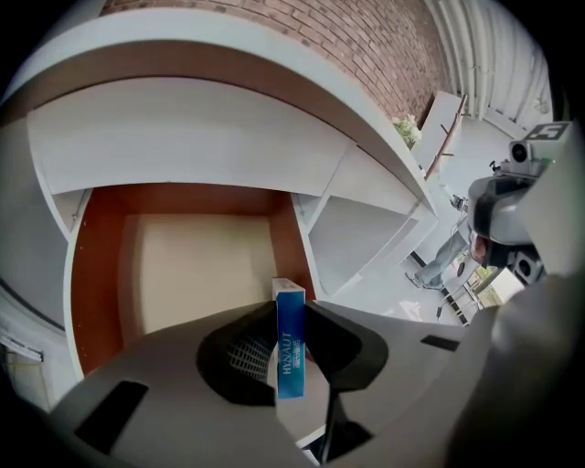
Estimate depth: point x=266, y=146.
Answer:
Roughly 3.9 in from the viewpoint.
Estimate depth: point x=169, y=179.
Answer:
Roughly 3.2 in from the viewpoint.
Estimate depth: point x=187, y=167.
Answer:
Roughly 3.2 in from the viewpoint.
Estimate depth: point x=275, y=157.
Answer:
Roughly 4.3 in from the viewpoint.
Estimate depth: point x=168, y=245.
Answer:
Roughly 7.2 in from the viewpoint.
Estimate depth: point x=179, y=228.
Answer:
Roughly 7.8 in from the viewpoint.
